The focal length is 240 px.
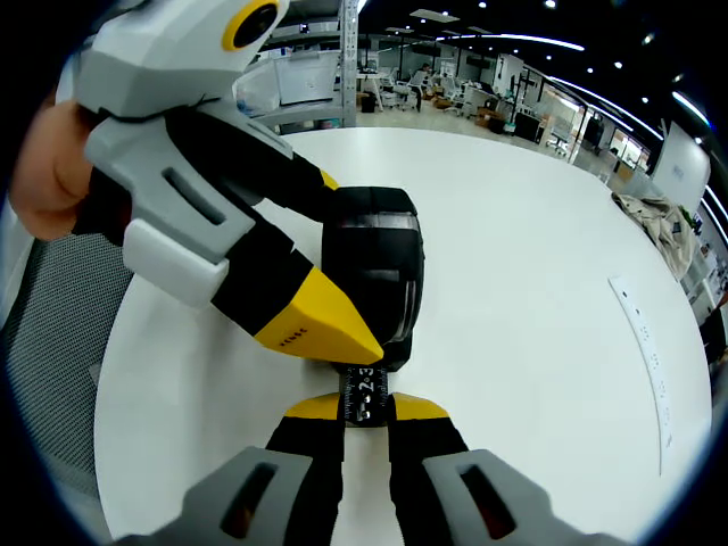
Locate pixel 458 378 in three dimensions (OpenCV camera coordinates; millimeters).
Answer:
(57, 61, 136)

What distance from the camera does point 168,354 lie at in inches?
5.22

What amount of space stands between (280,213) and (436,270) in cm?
16.9

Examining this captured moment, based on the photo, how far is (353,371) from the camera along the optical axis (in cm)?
11.9

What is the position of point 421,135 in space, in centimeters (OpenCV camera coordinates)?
(11.0, -29.8, 42.4)

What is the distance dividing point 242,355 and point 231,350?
1.0 centimetres

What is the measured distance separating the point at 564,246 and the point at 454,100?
16.258 ft

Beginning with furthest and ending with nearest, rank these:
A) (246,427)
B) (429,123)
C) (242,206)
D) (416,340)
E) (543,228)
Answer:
(429,123), (543,228), (416,340), (246,427), (242,206)

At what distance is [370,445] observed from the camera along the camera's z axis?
4.35 inches

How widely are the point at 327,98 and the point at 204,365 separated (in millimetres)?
1162

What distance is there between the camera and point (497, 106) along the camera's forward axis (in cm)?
310.8

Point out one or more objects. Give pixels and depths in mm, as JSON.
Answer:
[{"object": "blade", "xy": [367, 393], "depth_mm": 111}]

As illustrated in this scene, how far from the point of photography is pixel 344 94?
0.699 meters

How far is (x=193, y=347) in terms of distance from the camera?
0.140 m

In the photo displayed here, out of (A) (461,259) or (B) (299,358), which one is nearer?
(B) (299,358)

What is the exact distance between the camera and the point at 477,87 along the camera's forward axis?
10.545 ft

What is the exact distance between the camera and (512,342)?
0.490 feet

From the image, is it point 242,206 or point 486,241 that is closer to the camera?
point 242,206
